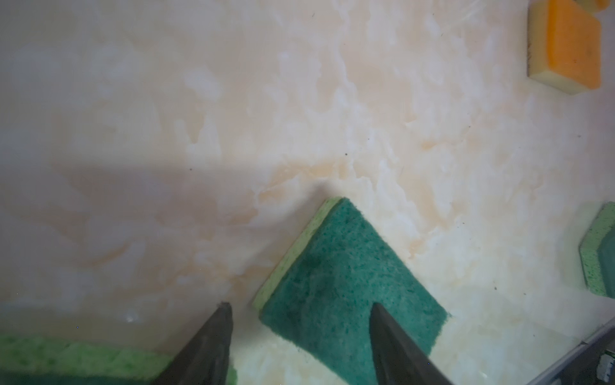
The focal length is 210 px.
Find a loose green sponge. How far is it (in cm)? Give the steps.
Pixel: (340, 266)
Endpoints: (316, 358), (395, 253)
Apparent size = √((395 − 316)² + (358 − 253)²) = 131 px
True size ≈ 6.8 cm
Distance = focal length × true size ÷ apparent size = 210 × 6.8 ÷ 131 = 10.9 cm
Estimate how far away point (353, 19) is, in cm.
13.6
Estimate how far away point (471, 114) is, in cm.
18.5
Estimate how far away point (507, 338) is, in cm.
21.4
